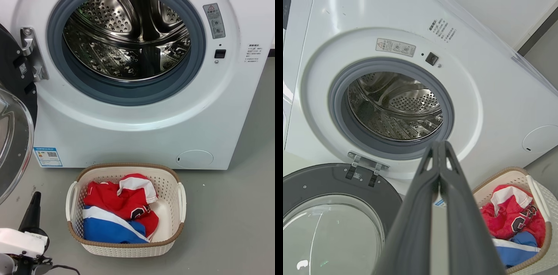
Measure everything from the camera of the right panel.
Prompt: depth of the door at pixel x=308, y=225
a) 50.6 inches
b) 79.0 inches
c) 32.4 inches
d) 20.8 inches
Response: d

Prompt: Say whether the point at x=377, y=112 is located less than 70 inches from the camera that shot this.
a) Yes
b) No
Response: a

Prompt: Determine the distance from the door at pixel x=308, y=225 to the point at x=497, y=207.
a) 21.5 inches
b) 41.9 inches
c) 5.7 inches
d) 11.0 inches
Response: a

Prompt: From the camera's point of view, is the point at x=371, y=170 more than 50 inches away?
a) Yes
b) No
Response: b

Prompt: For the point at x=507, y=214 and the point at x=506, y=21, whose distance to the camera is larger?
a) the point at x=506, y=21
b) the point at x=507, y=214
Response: a

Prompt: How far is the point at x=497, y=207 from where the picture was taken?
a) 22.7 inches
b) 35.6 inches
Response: a

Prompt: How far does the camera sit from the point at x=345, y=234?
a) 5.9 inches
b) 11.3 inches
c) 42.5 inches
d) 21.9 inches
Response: d

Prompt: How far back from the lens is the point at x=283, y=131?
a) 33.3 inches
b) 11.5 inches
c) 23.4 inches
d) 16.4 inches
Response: c

